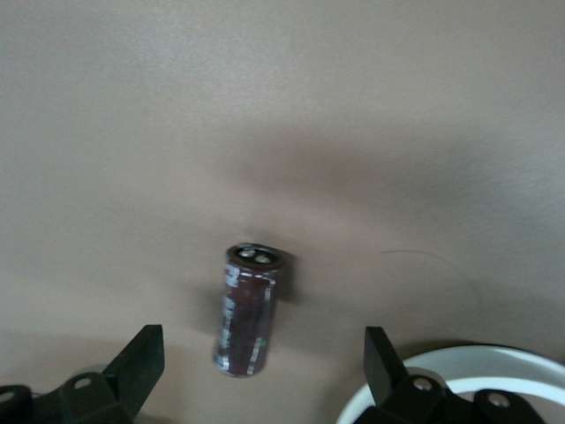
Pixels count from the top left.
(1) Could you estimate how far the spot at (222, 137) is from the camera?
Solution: Roughly 169 millimeters
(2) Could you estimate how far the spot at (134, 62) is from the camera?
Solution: Roughly 163 millimeters
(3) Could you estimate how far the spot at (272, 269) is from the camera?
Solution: Roughly 162 millimeters
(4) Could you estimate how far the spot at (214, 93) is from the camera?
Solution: Roughly 164 millimeters
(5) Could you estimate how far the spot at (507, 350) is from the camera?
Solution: Roughly 180 millimeters
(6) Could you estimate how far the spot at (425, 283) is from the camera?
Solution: Roughly 178 millimeters
